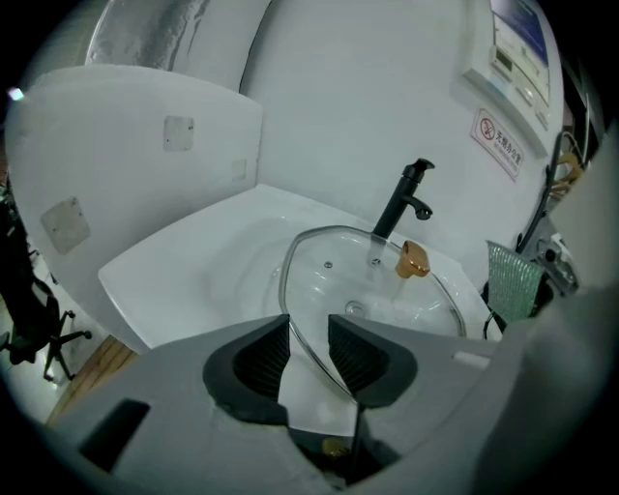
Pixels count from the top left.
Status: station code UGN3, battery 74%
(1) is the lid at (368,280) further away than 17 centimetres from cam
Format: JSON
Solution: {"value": true}
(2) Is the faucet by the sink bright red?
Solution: No, the faucet is black.
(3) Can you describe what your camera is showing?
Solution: Your gripper is in front of a white sink with a black faucet, and a clear glass lid with a brown knob is resting over the basin.
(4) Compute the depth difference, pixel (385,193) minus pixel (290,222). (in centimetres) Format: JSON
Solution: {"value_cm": 7.7}
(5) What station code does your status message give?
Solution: UGN3
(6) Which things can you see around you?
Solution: Sink, faucet, glass lid, wall sign, green mesh item, office chair
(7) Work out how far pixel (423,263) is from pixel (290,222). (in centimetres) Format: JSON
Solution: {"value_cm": 23.2}
